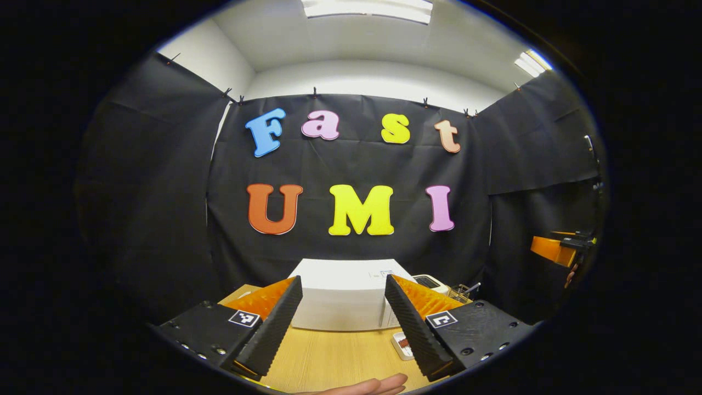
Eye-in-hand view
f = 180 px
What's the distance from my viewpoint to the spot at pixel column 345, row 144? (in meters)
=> 0.93 m
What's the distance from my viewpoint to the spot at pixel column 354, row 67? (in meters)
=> 1.16 m
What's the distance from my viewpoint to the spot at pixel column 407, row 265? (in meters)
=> 0.84 m
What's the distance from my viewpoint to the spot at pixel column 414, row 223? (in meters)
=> 0.87 m
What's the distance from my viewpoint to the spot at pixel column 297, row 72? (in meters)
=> 1.08 m
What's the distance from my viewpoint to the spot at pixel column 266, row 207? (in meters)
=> 0.83 m
